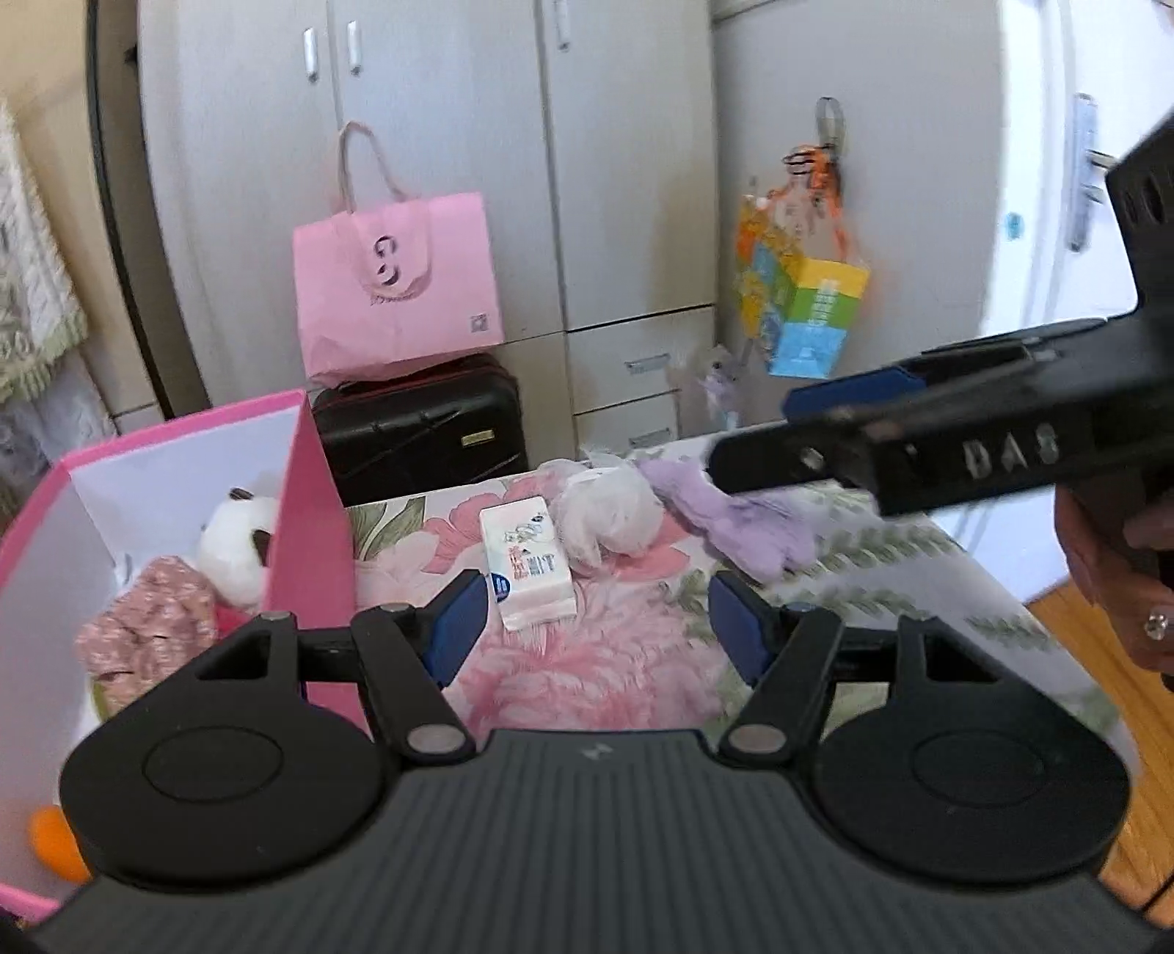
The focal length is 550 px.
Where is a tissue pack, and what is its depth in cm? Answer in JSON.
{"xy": [526, 562], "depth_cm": 29.0}
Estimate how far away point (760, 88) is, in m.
0.790
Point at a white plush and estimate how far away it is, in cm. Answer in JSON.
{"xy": [608, 516], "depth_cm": 29.1}
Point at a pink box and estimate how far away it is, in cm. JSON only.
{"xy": [312, 528], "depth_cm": 23.5}
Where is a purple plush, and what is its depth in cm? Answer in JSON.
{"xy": [741, 524], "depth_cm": 29.4}
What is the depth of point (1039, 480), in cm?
8.2
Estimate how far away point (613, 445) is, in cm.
120.9
